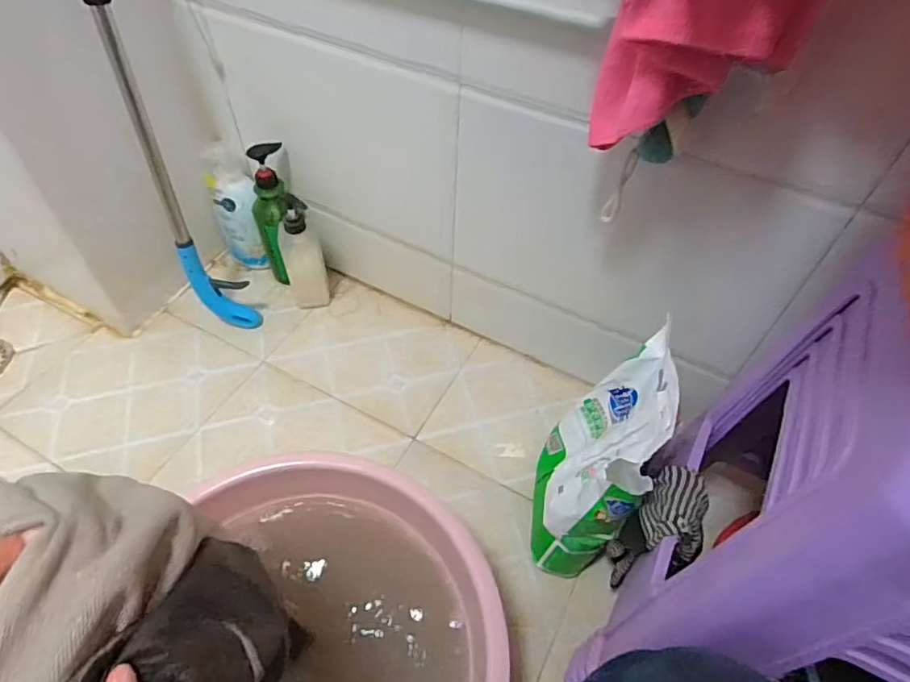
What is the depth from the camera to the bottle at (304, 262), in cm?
98.0
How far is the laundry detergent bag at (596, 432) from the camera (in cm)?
70.0
